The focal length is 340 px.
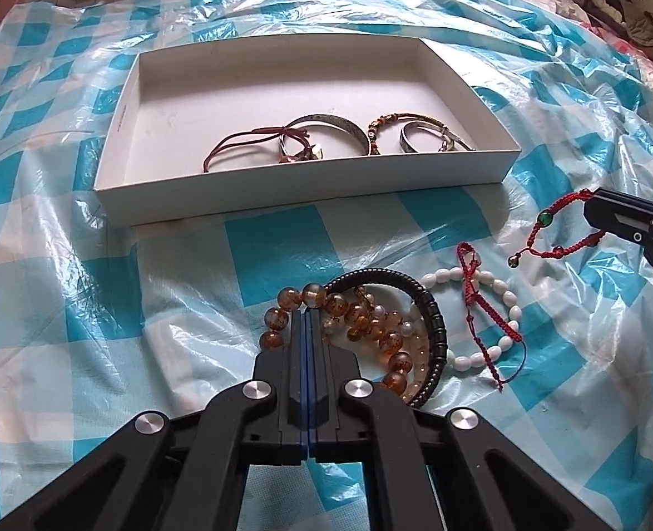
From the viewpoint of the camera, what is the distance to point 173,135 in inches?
9.13

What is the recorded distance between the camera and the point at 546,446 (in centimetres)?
12.8

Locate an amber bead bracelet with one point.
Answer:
(355,316)

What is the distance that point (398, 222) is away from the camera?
210 mm

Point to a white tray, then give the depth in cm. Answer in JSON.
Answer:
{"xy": [117, 138], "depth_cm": 19.4}

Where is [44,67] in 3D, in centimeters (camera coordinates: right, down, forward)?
(-38.9, -26.7, 29.3)

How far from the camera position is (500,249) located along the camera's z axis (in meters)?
0.212

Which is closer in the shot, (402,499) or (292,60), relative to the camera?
(402,499)

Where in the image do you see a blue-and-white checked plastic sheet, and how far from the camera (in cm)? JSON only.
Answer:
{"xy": [21, 289], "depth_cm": 14.5}

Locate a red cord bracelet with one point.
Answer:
[555, 232]

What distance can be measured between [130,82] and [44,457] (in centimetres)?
27.7

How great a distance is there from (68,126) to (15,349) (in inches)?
7.75

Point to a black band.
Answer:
[433,316]

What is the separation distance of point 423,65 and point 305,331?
31.9 cm

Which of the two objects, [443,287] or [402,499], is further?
[443,287]

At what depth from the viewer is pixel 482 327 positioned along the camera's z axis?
176 millimetres

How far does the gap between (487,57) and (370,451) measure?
1.557ft

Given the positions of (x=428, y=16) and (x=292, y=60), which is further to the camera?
(x=428, y=16)

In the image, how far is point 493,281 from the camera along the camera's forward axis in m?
0.190

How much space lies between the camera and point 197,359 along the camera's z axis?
15.0cm

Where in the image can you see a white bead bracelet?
(505, 299)

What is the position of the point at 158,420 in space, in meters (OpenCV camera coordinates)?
(-0.037, 0.036, 0.066)

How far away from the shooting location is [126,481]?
0.156ft
